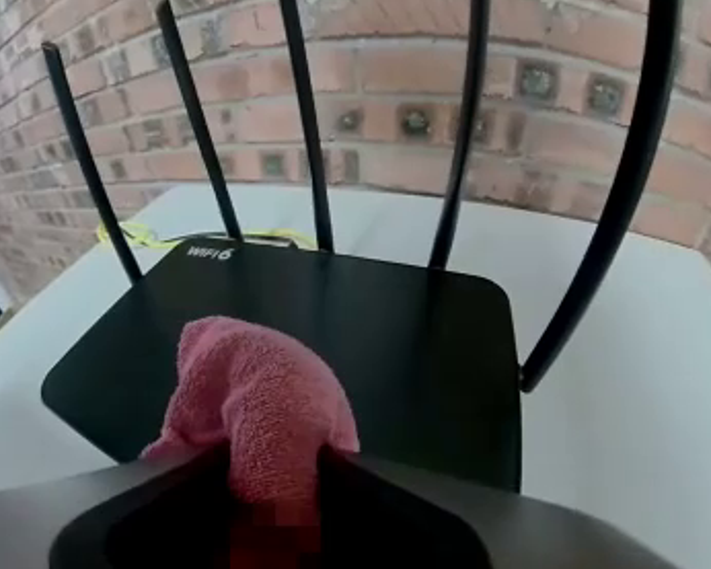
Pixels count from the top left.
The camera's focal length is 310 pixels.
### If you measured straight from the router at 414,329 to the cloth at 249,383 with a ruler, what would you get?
11 cm

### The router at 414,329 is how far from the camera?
18 cm

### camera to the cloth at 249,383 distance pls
10 cm

